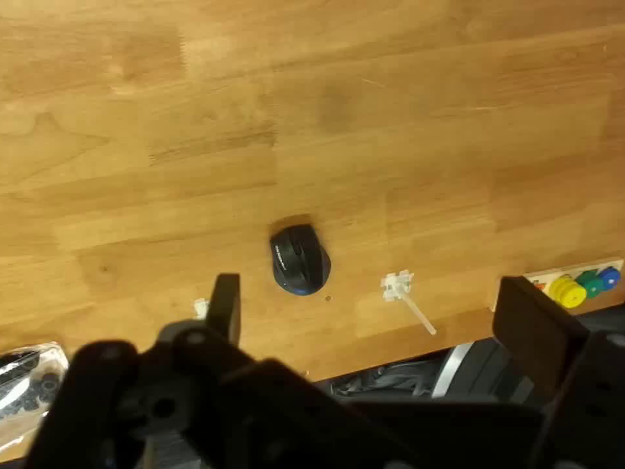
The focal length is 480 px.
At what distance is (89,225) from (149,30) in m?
0.209

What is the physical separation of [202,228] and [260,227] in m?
0.068

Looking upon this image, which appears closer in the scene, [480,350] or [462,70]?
[462,70]

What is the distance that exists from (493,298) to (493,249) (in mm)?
92

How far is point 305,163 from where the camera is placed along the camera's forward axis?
1.752 ft

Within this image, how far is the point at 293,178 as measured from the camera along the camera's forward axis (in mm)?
538

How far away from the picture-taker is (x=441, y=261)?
0.669 metres

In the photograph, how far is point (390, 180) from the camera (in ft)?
1.900

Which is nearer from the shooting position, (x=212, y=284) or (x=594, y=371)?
(x=594, y=371)

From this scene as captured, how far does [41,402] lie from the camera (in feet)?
1.869

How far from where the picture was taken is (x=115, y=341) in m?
0.107

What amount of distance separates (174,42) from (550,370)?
41.4 cm

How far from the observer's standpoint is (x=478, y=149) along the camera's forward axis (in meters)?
0.597

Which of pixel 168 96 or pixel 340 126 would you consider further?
pixel 340 126

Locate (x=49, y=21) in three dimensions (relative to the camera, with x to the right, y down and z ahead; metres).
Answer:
(-0.226, -0.183, 0.394)

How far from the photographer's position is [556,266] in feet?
2.451

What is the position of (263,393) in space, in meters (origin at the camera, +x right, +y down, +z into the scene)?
(-0.009, 0.029, 0.088)

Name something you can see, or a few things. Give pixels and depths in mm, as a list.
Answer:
- mouse (299, 260): 568 mm
